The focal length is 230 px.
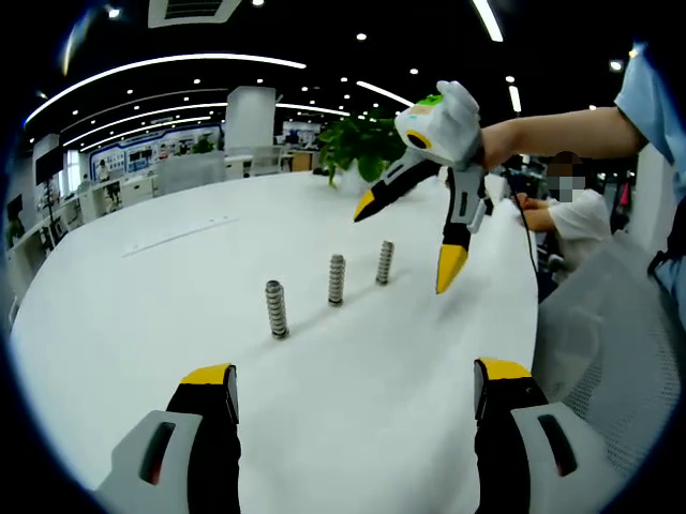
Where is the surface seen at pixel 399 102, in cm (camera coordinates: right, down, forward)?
(129.4, -434.8, 507.5)

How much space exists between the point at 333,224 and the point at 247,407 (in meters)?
0.398

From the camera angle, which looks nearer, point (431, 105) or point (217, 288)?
point (431, 105)

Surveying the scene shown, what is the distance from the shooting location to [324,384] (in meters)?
0.161

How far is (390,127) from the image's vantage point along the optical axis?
57.7cm

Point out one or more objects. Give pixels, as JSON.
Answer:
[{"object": "seated person", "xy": [573, 213]}]

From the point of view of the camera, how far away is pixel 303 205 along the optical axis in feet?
1.945

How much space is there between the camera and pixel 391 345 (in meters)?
0.205

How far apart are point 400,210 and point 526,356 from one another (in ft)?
1.685

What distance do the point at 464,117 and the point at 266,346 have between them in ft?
0.896

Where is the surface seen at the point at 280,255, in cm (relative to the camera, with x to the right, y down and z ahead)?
(-11.1, -0.7, 34.0)

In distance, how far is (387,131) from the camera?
0.578 m

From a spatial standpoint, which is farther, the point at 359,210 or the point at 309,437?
the point at 359,210

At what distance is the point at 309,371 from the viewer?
0.563 ft

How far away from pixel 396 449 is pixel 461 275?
0.283 m

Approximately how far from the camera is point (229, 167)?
7.375 ft

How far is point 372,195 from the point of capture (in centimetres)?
29.3

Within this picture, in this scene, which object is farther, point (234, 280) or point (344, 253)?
point (344, 253)
